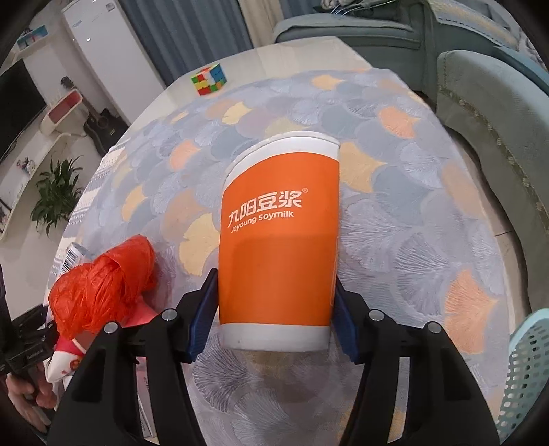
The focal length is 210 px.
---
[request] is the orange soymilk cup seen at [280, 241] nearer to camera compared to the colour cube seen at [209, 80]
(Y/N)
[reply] Y
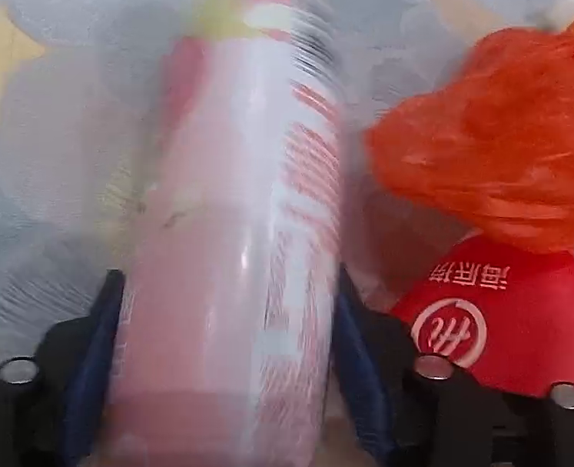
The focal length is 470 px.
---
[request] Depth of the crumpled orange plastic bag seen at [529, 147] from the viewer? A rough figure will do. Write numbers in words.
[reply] one hundred one millimetres
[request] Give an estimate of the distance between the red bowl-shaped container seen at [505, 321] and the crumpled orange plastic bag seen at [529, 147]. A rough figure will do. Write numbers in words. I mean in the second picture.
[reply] forty-two millimetres
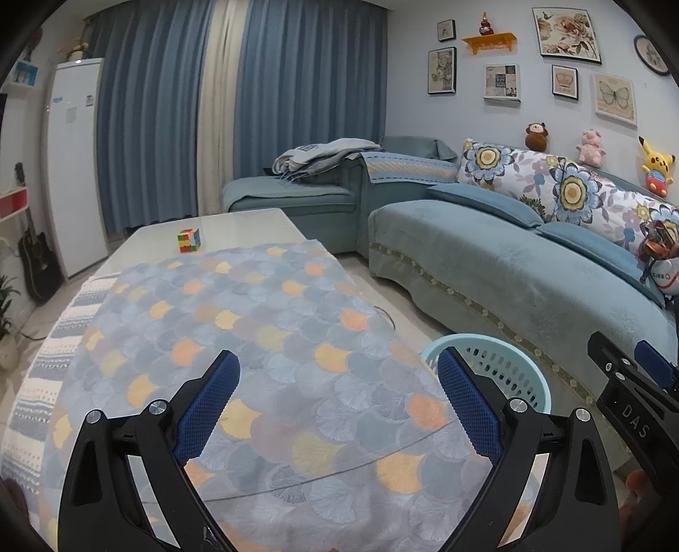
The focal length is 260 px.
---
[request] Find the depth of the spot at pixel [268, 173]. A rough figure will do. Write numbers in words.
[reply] one thousand nine hundred eighteen millimetres
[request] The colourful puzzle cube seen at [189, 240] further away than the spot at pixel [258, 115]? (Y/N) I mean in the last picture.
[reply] N
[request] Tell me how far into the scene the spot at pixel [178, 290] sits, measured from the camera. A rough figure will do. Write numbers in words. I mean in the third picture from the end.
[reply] one hundred fifty-one millimetres
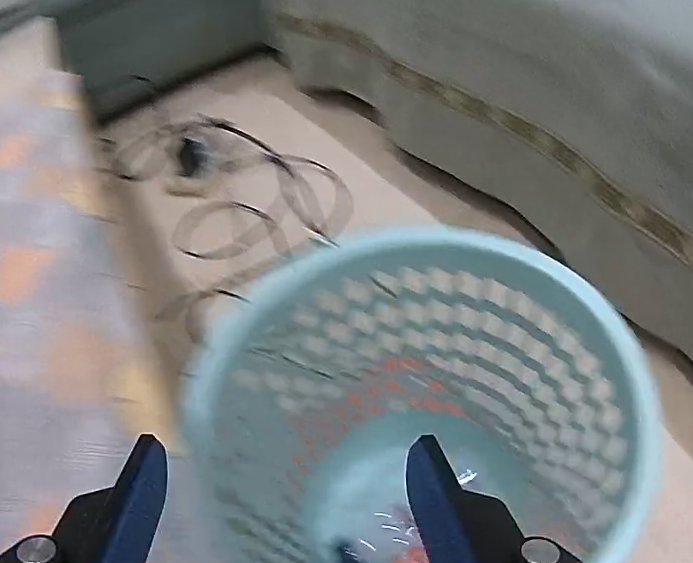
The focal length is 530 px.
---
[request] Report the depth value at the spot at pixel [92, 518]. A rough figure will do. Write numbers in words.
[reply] seventy-five millimetres
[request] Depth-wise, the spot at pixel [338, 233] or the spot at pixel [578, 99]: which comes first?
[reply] the spot at pixel [578, 99]
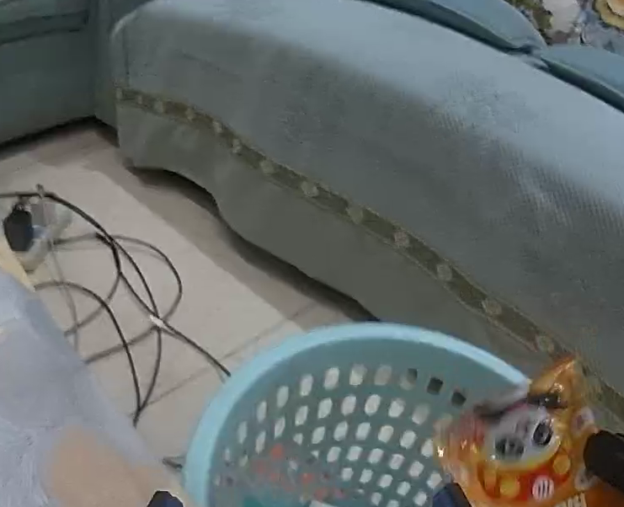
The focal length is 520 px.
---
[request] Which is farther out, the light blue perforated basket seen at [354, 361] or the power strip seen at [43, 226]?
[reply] the power strip
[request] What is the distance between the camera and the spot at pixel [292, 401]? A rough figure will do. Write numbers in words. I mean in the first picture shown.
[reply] ninety-one millimetres
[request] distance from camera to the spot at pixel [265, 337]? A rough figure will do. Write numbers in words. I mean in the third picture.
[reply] three hundred seventy-one millimetres
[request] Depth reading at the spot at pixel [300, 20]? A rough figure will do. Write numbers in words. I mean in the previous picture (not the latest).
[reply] one thousand twenty-two millimetres
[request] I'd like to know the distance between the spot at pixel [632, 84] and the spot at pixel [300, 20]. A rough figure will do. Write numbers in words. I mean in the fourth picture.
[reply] seven hundred sixty-three millimetres
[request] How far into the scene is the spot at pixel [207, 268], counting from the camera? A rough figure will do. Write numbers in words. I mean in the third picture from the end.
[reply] five hundred forty-seven millimetres
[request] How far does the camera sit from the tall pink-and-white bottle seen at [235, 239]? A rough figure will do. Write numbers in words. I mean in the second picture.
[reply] ninety-five millimetres
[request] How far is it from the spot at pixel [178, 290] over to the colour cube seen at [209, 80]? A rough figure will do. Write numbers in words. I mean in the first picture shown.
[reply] four hundred forty-three millimetres
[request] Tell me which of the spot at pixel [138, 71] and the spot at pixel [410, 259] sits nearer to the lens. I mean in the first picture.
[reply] the spot at pixel [410, 259]
